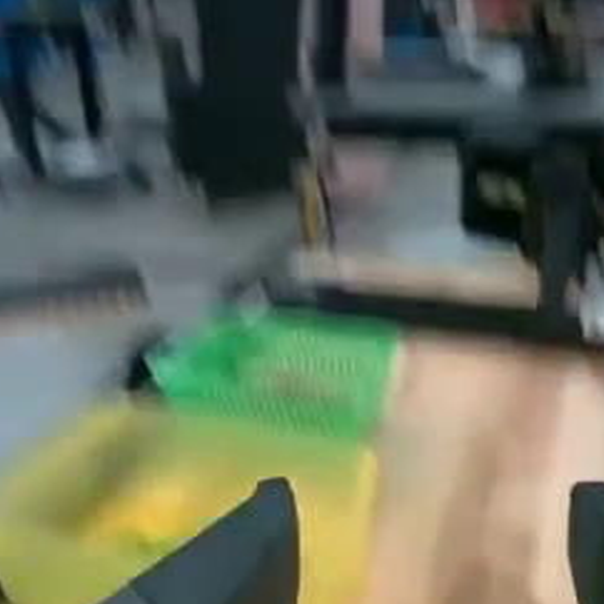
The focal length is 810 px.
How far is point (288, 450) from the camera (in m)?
0.465
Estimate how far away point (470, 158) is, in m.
0.403
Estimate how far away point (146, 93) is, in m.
5.191
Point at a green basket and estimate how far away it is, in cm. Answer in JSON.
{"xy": [288, 370], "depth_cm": 63.8}
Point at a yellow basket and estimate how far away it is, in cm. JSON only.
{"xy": [148, 470], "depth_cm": 50.7}
